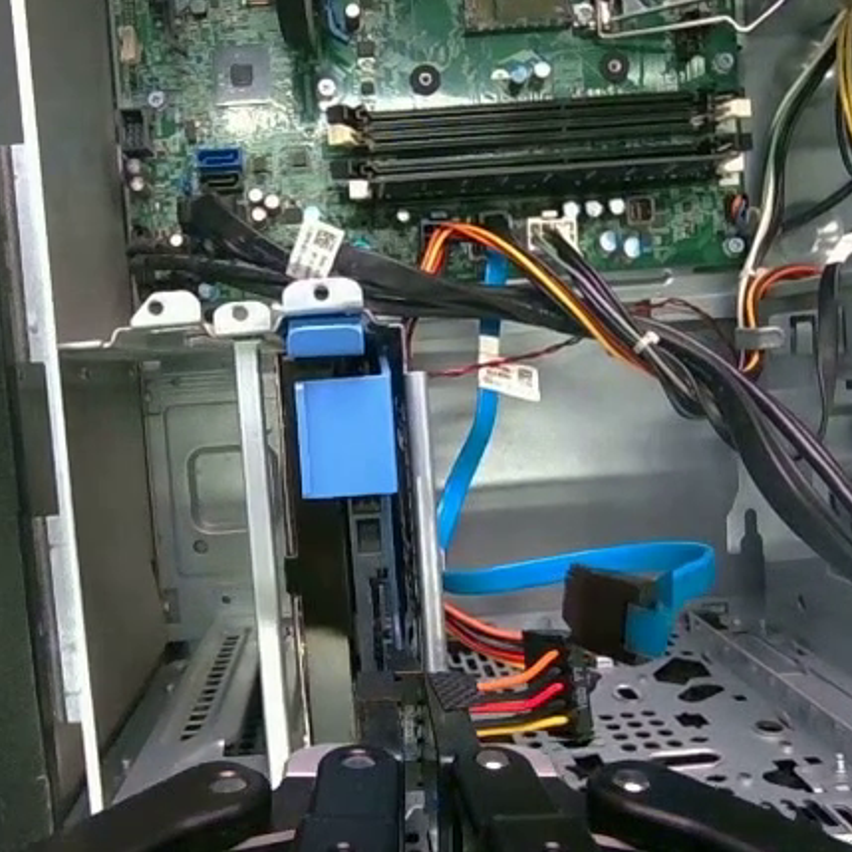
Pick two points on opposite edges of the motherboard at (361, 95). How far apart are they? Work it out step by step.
Actual size ≈ 24.0 cm
Edge pixels: (118, 95), (737, 95)
Size in pixels = 737 - 118 = 619 px
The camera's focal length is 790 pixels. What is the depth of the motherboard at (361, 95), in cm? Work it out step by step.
Depth = focal length · actual size / size in pixels = 790 · 24.0 / 619 = 30.6 cm
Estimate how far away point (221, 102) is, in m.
0.307
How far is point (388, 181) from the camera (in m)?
0.295
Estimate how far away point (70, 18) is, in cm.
24.9
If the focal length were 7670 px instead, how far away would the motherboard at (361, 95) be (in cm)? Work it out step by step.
Depth = focal length · actual size / size in pixels = 7670 · 24.0 / 619 = 297.4 cm
